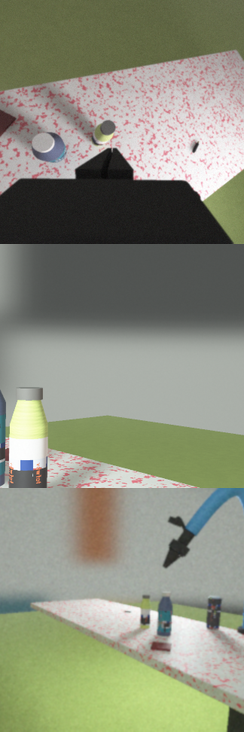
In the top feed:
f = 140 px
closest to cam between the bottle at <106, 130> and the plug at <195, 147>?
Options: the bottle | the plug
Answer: the bottle
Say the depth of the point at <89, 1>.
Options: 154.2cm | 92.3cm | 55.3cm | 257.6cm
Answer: 154.2cm
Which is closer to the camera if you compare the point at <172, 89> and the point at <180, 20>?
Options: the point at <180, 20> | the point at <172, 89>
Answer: the point at <172, 89>
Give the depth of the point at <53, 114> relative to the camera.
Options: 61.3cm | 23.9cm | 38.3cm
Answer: 38.3cm
